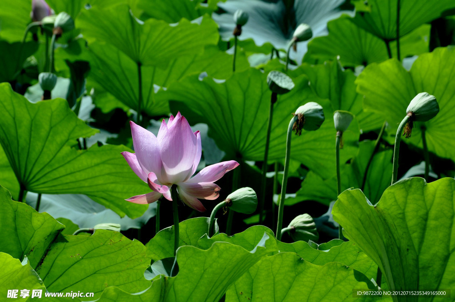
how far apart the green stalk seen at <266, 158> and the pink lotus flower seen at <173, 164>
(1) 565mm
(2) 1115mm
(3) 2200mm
1
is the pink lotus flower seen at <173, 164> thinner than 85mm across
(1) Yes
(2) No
2
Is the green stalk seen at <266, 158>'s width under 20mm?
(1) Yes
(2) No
1
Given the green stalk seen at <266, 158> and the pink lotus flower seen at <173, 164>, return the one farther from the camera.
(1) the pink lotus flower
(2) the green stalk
2
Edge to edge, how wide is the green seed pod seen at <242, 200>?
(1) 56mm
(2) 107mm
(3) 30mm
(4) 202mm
1
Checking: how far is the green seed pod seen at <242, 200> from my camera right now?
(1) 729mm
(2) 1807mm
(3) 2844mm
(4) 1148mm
4
